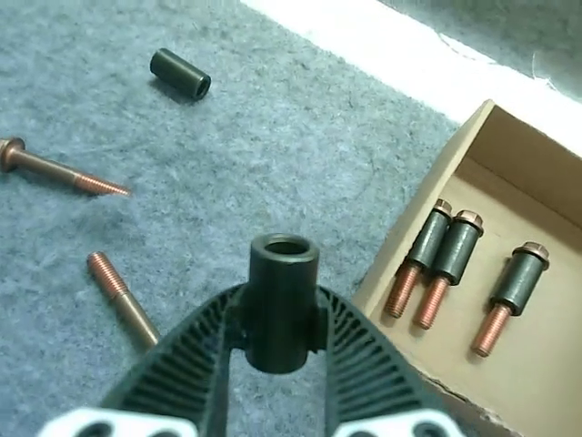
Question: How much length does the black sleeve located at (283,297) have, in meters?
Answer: 0.039 meters

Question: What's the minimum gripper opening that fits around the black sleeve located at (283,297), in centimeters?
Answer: 2.1 centimeters

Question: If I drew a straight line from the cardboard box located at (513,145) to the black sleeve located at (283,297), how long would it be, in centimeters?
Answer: 20.7 centimeters

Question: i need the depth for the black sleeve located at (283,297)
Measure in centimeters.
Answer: 10.8 centimeters

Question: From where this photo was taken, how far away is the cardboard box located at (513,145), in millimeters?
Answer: 252 millimeters

